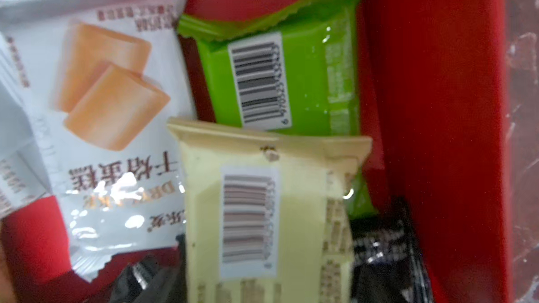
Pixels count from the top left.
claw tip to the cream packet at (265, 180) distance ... 38 millimetres
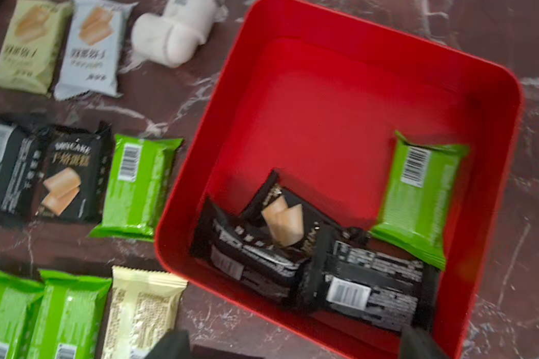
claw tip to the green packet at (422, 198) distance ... 172 millimetres
